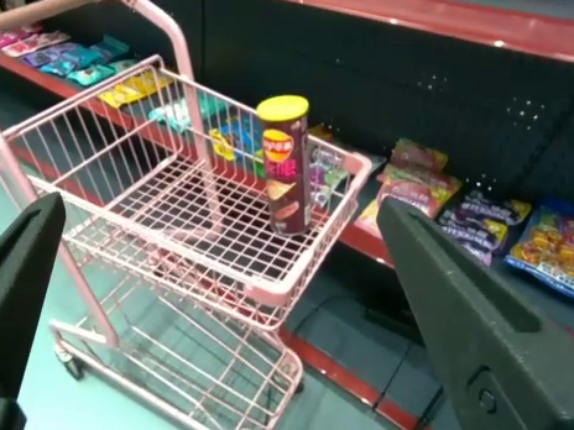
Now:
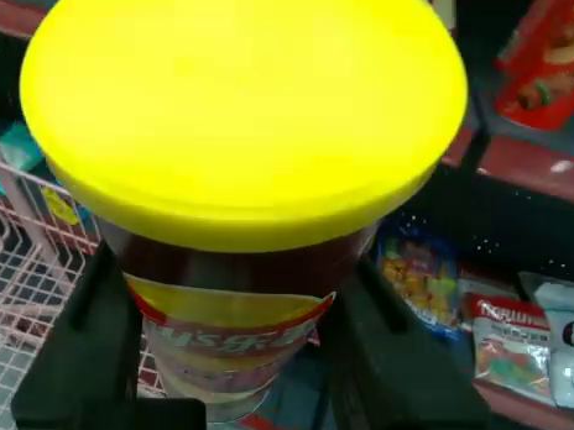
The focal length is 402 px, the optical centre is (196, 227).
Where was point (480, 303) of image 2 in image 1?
out of view
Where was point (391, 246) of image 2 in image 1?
[548, 220]
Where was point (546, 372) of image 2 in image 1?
out of view
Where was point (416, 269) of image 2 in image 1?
out of view
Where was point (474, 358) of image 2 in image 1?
out of view
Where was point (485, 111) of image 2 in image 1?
out of view
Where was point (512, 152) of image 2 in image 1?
out of view
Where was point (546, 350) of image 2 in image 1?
out of view
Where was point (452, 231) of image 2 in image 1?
out of view
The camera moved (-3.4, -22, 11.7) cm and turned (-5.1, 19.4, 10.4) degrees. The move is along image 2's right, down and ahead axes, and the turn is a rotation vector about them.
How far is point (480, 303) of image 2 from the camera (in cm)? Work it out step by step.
Same point in image 1: out of view, so can't triangulate
Depth by eye ≈ 72.7 cm
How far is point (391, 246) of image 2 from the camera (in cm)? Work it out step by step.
Same point in image 1: (548, 220)
Lens distortion: small
With the camera's turn undone = (548, 220) rotated by (5.1, -19.4, -10.4) degrees = (351, 147)
Disparity in y = 147 − 246 = -99 px
Pixels from centre = 147 − 227 = -80 px
Depth = (focal length × move down − pixels from centre × move ahead) / disparity = (402 × (-22) − (-80) × 11.7) / (-99) = (-8844 − (-936)) / (-99) = -7908 / (-99) = 79.9 cm
